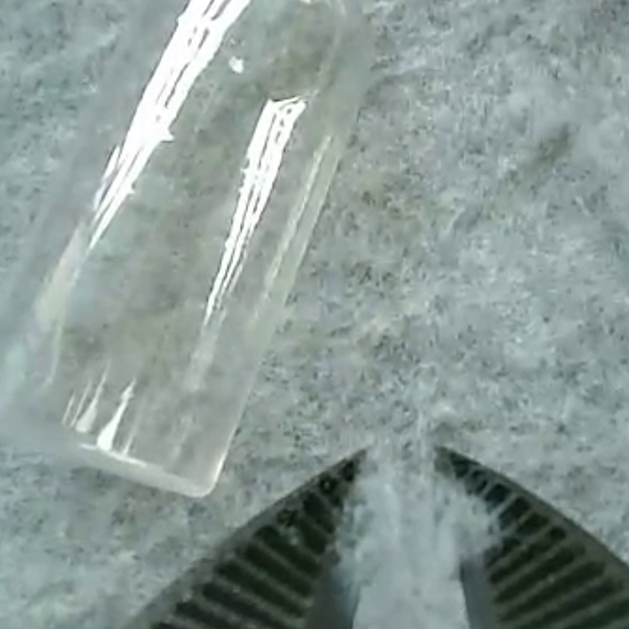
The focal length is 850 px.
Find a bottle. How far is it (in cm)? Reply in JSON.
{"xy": [213, 85], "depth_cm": 16.6}
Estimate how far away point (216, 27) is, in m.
0.16
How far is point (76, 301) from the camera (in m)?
0.16
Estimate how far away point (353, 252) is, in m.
0.16
